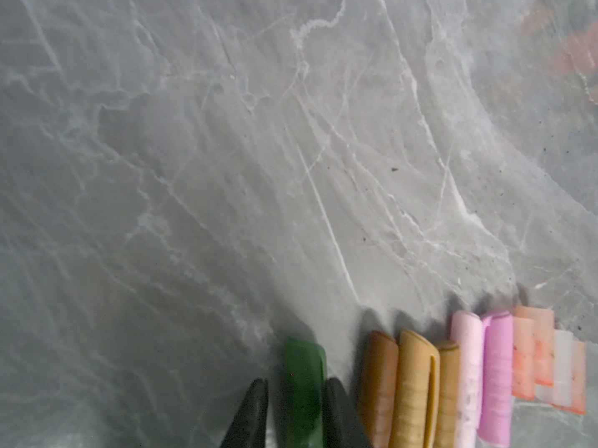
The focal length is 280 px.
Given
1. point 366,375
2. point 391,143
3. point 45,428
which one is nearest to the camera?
point 45,428

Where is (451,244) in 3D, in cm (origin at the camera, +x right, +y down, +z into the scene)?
(7.7, 1.0, 14.1)

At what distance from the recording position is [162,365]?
0.09 m

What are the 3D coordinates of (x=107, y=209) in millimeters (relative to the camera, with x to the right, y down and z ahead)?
(-59, -4, 87)

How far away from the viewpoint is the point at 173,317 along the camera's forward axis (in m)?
0.09

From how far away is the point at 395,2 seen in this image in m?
0.14

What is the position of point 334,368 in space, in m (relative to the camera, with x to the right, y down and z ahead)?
(0.014, 0.055, 0.110)

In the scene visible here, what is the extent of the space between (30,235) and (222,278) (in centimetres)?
5.5

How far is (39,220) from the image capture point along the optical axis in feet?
0.26

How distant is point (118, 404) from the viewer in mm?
82

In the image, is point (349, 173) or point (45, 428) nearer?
point (45, 428)

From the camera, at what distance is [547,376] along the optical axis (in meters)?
0.14

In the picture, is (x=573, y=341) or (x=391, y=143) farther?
(x=573, y=341)

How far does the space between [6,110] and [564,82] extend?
0.963ft

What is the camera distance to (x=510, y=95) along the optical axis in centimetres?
17.1

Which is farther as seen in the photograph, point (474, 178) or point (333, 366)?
point (474, 178)

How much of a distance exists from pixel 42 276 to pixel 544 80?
0.901 ft

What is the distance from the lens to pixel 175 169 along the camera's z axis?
0.10m

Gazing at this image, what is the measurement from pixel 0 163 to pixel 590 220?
1.004 feet

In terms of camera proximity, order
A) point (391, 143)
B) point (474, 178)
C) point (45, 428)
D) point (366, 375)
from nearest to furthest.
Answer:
point (45, 428) < point (366, 375) < point (391, 143) < point (474, 178)

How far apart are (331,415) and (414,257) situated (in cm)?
8.0

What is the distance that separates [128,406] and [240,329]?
0.126 feet

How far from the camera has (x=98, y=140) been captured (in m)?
0.09
